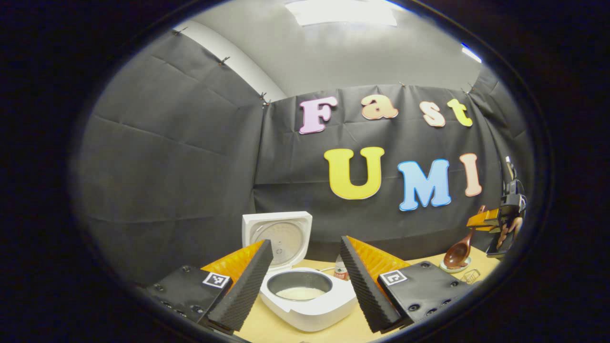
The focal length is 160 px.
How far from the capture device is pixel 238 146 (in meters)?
0.93

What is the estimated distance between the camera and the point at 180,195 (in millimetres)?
514

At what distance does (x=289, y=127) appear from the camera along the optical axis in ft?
3.51

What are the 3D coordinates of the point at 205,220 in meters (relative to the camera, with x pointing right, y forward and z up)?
(-0.524, 0.627, -0.281)

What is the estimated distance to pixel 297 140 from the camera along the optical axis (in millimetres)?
1016

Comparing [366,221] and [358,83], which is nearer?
[366,221]

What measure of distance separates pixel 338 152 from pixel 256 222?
2.177 feet

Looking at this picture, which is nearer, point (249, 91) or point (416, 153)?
point (416, 153)

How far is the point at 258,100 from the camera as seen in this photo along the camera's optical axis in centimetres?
114.4

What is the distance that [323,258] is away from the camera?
786 millimetres

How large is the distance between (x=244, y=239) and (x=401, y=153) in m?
0.93

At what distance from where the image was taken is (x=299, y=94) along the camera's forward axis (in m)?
2.64

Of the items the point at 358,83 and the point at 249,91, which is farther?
the point at 358,83

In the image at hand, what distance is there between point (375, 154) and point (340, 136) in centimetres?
26.0

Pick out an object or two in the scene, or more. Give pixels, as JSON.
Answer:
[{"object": "rice cooker", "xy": [310, 297]}]

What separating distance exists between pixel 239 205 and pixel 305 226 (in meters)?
0.58

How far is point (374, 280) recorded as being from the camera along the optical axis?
66 millimetres

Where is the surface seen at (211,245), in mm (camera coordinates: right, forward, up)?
(-514, 625, -445)
